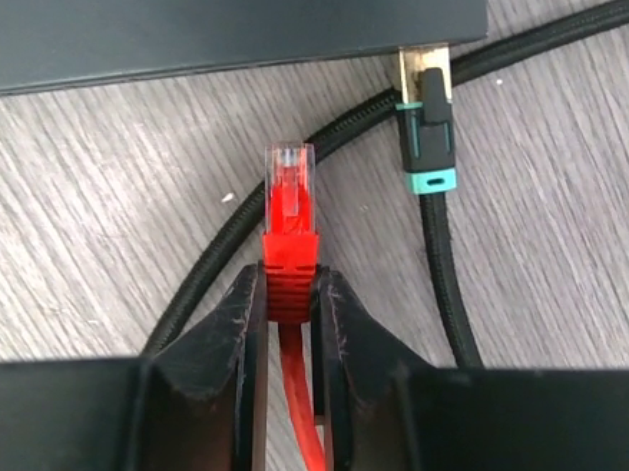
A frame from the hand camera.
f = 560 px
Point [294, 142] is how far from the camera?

It's 14.5 cm away.

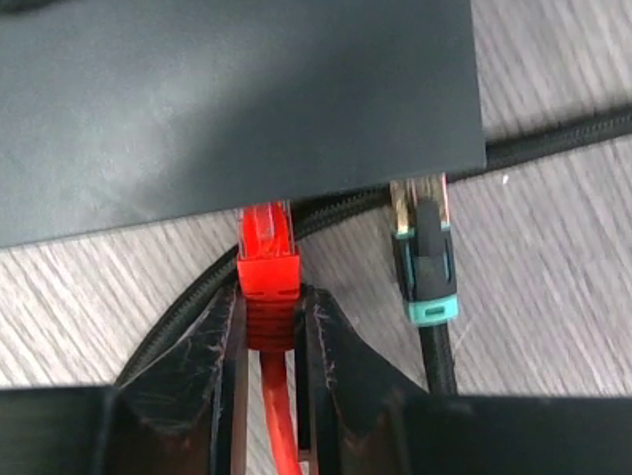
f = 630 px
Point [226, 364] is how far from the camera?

It's 9.3 cm away.

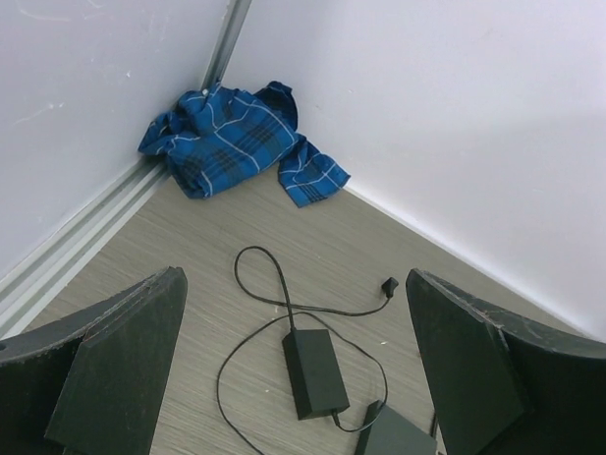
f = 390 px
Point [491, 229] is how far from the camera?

It's 84.7 cm away.

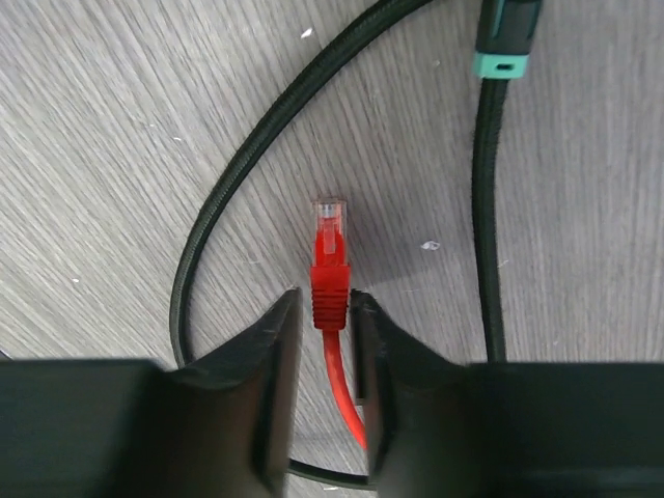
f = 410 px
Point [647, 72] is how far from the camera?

It's 11.3 cm away.

